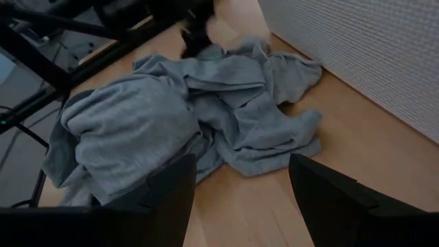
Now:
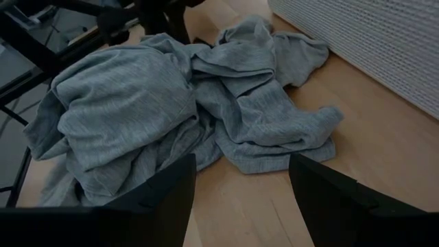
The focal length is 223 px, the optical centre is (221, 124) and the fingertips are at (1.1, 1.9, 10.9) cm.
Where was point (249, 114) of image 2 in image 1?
[246, 124]
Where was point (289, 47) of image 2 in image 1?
[285, 67]
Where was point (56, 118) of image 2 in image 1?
[68, 147]
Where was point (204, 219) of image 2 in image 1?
[210, 227]
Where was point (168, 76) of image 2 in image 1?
[170, 102]
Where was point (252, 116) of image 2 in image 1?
[248, 125]
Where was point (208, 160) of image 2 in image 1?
[213, 167]
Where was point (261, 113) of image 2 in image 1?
[256, 122]
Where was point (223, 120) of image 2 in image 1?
[223, 131]
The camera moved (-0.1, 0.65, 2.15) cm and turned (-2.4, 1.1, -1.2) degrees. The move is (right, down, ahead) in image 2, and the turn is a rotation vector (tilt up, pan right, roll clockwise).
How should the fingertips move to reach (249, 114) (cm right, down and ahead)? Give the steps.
Same point in image 1: (246, 124)
Lens distortion: small
Corrected for the turn = (246, 124) rotated by (2.4, -1.1, 1.2) degrees = (242, 115)
Disparity in x = 242 − 249 = -7 px, too small to triangulate
Depth ≈ 20.4 cm
Right of the camera = (x − centre x) × depth ÷ focal length = (249 − 221) × 20.4 ÷ 223 = 2.6 cm
Down from the camera = (y − centre y) × depth ÷ focal length = (114 − 124) × 20.4 ÷ 223 = -0.9 cm
Offset = (right, down, depth) − fingertips = (2.6, -0.9, 20.4) − (1.1, 1.9, 10.9) = (1.5, -2.8, 9.5) cm
Is that point where the fingertips would close? no
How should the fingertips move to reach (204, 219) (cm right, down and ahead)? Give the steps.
Same point in image 1: (210, 227)
Lens distortion: small
Corrected for the turn = (210, 227) rotated by (2.4, -1.1, 1.2) degrees = (204, 216)
Disparity in y = 216 − 219 = -3 px, too small to triangulate
Depth ≈ 19.6 cm
Right of the camera = (x − centre x) × depth ÷ focal length = (204 − 221) × 19.6 ÷ 223 = -1.5 cm
Down from the camera = (y − centre y) × depth ÷ focal length = (219 − 124) × 19.6 ÷ 223 = 8.3 cm
Offset = (right, down, depth) − fingertips = (-1.5, 8.3, 19.6) − (1.1, 1.9, 10.9) = (-2.6, 6.4, 8.7) cm
Is that point where the fingertips would close? no
